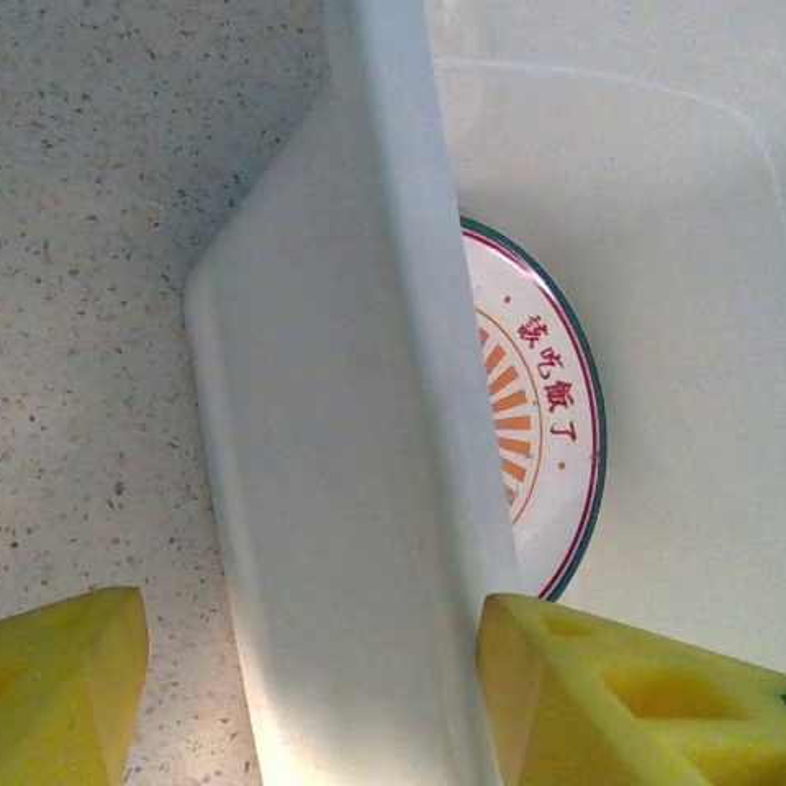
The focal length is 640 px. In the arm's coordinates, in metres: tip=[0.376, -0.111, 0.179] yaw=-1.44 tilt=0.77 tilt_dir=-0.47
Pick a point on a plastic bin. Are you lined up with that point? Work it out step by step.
Plastic bin: at (639, 143)
Going straight down, the gripper lands at: (100, 538)
Gap right in the picture ~ 0.166 m
Gap up in the picture ~ 0.147 m
Picture right, in the arm's axes = (cos(yaw), sin(yaw)) = (cos(-1.44), sin(-1.44)) = (0.130, -0.991)
Picture up, in the arm's axes = (-sin(yaw), cos(yaw)) = (0.991, 0.130)
Move = gap right * picture right + gap up * picture up = 0.166 * (0.130, -0.991) + 0.147 * (0.991, 0.130) = (0.167, -0.145) m
Target = tip + move = (0.376, -0.111) + (0.167, -0.145) = (0.543, -0.256) m
Length of the move = sqrt(0.167**2 + (-0.145)**2) = 0.221 m
Lined up (within 0.02 m)? 0.221 >= 0.02, so no
